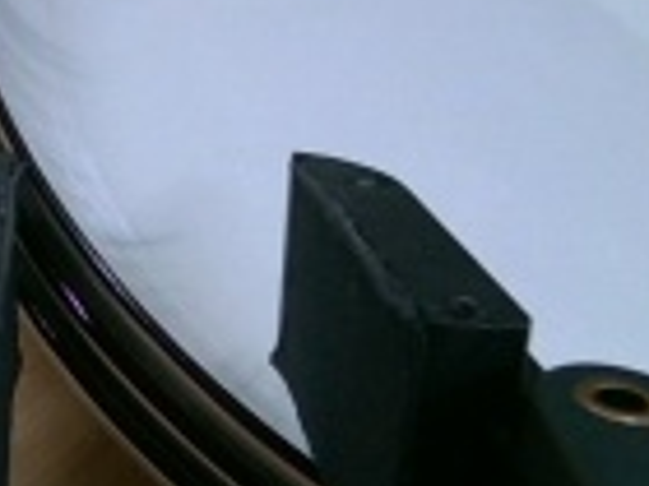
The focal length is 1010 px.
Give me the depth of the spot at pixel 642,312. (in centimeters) Approximately 17.2 cm.
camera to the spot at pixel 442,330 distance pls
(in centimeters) Close to 7.3 cm.
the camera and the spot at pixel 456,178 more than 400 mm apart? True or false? False.
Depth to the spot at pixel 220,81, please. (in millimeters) It's roughly 156 mm from the lens.
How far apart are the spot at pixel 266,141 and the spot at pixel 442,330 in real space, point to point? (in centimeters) Best guess: 8.6 cm.
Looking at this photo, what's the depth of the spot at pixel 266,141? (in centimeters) 15.5 cm, roughly.
